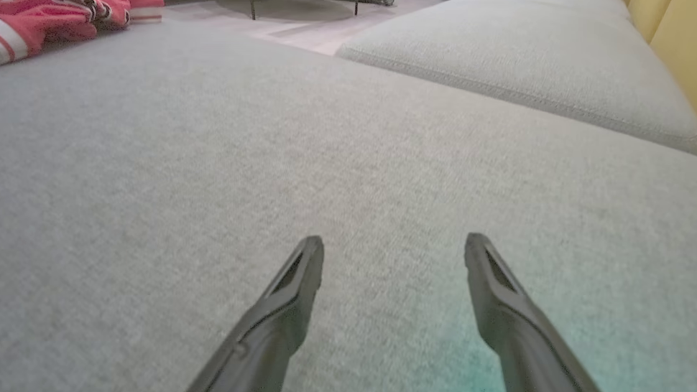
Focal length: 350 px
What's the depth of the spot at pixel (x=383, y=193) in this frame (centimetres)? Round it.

17 centimetres

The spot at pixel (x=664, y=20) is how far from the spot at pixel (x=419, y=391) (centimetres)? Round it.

139 centimetres

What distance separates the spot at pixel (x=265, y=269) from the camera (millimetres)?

133 millimetres

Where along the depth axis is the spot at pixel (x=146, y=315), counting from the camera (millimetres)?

120 millimetres

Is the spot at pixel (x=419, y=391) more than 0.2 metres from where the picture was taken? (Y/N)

N

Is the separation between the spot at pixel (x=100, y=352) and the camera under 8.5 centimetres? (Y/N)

N

